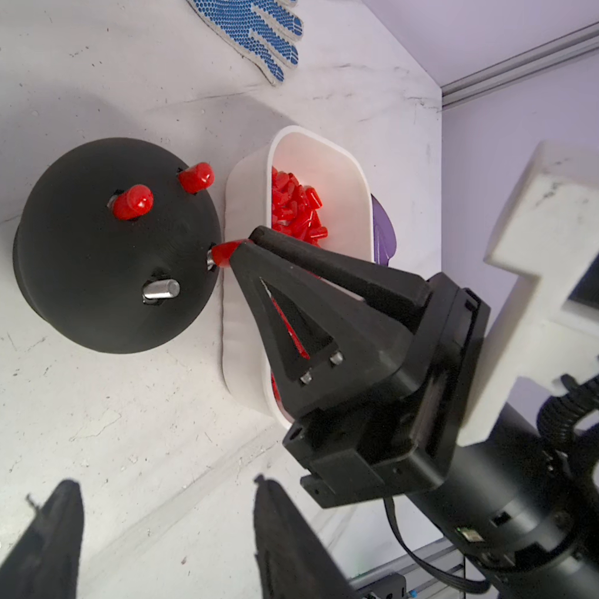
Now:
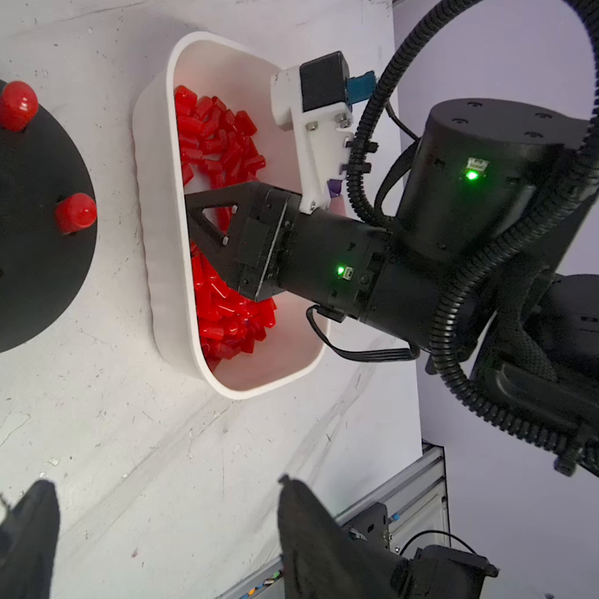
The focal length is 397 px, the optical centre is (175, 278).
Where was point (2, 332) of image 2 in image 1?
[153, 334]
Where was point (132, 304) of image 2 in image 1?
[207, 336]
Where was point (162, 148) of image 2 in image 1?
[256, 212]
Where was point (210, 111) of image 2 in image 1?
[287, 185]
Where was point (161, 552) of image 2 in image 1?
[204, 566]
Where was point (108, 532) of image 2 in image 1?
[166, 535]
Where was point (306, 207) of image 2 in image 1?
hidden
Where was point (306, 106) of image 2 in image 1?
moved
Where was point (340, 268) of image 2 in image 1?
moved
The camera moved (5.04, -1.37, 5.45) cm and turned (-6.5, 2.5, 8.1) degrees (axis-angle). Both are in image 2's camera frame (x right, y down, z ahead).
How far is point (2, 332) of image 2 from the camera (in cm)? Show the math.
Same point in image 1: (153, 334)
Lens distortion: small
With the camera's turn undone = (153, 334) rotated by (6.5, -2.5, -8.1) degrees = (141, 293)
Parallax in x = 141 - 2 = 139 px
Pixels from centre = 141 - 175 = -34 px
Depth = (focal length * move right - pixels from centre * move ahead) / parallax = (397 * 5.04 - (-34) * 5.45) / 139 = (2000.88 - (-185.3)) / 139 = 2186.18 / 139 = 15.7 cm
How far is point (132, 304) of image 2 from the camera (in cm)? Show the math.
Same point in image 1: (207, 336)
Lens distortion: small
With the camera's turn undone = (207, 336) rotated by (6.5, -2.5, -8.1) degrees = (194, 287)
Parallax in x = 194 - 132 = 62 px
Pixels from centre = 194 - 175 = 19 px
Depth = (focal length * move right - pixels from centre * move ahead) / parallax = (397 * 5.04 - 19 * 5.45) / 62 = (2000.88 - 103.55) / 62 = 1897.33 / 62 = 30.6 cm
